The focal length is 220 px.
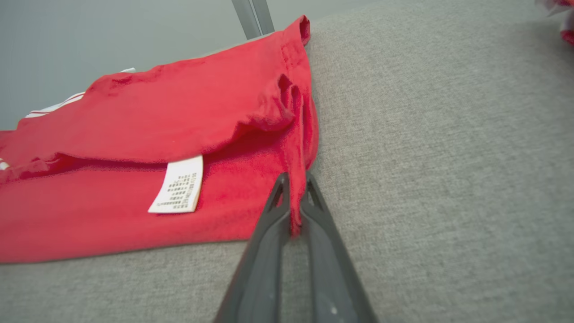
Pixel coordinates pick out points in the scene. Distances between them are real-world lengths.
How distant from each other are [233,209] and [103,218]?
8.2 centimetres

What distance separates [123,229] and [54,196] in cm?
7.5

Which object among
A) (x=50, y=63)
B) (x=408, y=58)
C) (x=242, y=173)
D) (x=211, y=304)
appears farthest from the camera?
(x=50, y=63)

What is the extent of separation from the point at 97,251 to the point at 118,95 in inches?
7.46

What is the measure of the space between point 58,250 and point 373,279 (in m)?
0.169

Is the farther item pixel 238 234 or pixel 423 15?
pixel 423 15

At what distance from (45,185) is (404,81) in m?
0.260

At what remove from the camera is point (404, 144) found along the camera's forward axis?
0.113m

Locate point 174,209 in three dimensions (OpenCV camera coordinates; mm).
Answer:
(-58, 25, 113)

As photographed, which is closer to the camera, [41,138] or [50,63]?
[41,138]

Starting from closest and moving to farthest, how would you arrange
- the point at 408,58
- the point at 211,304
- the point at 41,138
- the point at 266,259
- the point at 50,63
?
the point at 266,259, the point at 211,304, the point at 408,58, the point at 41,138, the point at 50,63

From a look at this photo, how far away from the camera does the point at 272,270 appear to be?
0.063m

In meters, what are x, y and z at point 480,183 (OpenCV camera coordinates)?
(0.083, 0.010, 0.093)

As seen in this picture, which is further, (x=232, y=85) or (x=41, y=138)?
(x=41, y=138)

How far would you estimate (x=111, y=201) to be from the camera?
0.129 meters

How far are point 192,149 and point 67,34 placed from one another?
682 millimetres

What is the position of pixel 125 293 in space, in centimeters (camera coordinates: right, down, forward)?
(-7.7, 6.3, 10.2)

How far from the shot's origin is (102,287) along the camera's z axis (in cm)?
10.7

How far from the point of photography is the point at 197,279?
9.8cm

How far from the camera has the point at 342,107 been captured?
0.140 metres

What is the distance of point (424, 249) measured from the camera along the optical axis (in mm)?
84

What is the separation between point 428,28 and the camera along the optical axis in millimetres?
177

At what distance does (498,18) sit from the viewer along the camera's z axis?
0.546 feet
